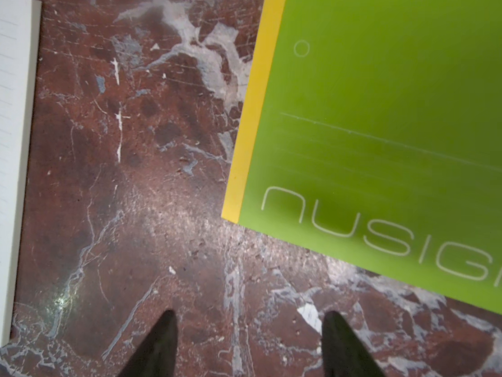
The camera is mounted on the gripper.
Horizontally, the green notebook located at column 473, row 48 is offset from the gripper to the right.
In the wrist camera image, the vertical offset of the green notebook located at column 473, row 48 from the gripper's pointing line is 67 mm up.
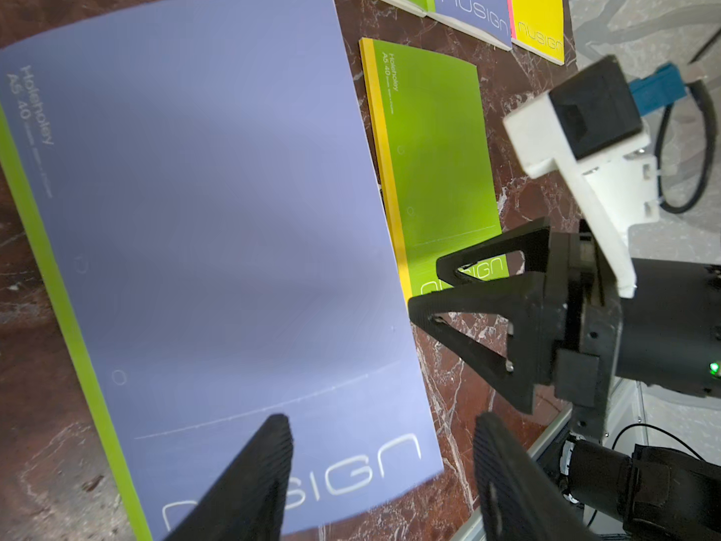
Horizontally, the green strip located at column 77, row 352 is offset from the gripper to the left.
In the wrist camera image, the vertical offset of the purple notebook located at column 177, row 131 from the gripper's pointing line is 65 mm up.
